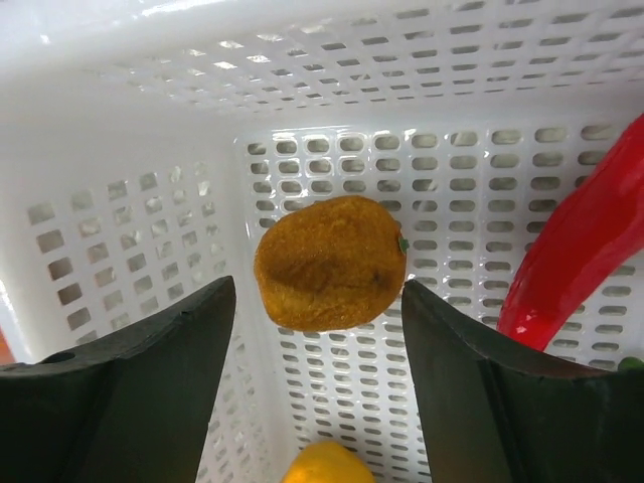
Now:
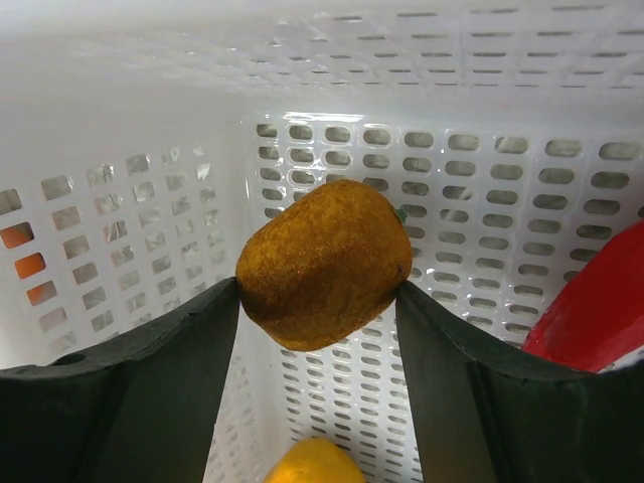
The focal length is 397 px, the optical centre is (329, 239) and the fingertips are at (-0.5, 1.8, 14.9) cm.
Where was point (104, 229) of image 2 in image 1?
[121, 238]
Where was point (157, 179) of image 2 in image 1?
[164, 195]
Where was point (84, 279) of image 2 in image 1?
[104, 282]
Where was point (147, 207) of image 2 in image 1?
[157, 220]
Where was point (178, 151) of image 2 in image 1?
[182, 170]
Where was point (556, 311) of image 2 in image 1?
[520, 279]
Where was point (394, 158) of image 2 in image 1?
[368, 161]
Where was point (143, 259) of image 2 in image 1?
[154, 266]
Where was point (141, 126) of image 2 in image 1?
[150, 147]
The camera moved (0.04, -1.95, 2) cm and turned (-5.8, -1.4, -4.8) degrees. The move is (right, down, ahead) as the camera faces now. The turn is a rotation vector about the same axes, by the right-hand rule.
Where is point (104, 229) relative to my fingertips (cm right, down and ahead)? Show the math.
In image 1: (121, 238)
Lens distortion: small
With the camera's turn undone = (121, 238) rotated by (5.8, 1.4, 4.8) degrees = (134, 181)
Disparity in y = 181 − 229 = -48 px
Pixels from centre = 181 − 239 = -58 px
Depth = (focal length × move down − pixels from centre × move ahead) / disparity = (397 × (-1.95) − (-58) × 2) / (-48) = (-774.15 − (-116)) / (-48) = -658.15 / (-48) = 13.7 cm
Right of the camera = (x − centre x) × depth / focal length = (104 − 329) × 13.7 / 397 = -7.8 cm
Down from the camera = (y − centre y) × depth / focal length = (229 − 239) × 13.7 / 397 = -0.3 cm
Offset = (right, down, depth) − fingertips = (-7.8, -0.3, 13.7) − (-0.5, 1.8, 14.9) = (-7.3, -2.1, -1.2) cm
Would closing now pinch that exact spot? no
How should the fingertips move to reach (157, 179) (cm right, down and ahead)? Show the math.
In image 1: (164, 195)
Lens distortion: small
With the camera's turn undone = (164, 195) rotated by (5.8, 1.4, 4.8) degrees = (178, 141)
Disparity in y = 141 − 179 = -38 px
Pixels from centre = 141 − 239 = -98 px
Depth = (focal length × move down − pixels from centre × move ahead) / disparity = (397 × (-1.95) − (-98) × 2) / (-38) = (-774.15 − (-196)) / (-38) = -578.15 / (-38) = 15.2 cm
Right of the camera = (x − centre x) × depth / focal length = (157 − 329) × 15.2 / 397 = -6.6 cm
Down from the camera = (y − centre y) × depth / focal length = (179 − 239) × 15.2 / 397 = -2.3 cm
Offset = (right, down, depth) − fingertips = (-6.6, -2.3, 15.2) − (-0.5, 1.8, 14.9) = (-6.1, -4.1, 0.3) cm
Would closing now pinch that exact spot? no
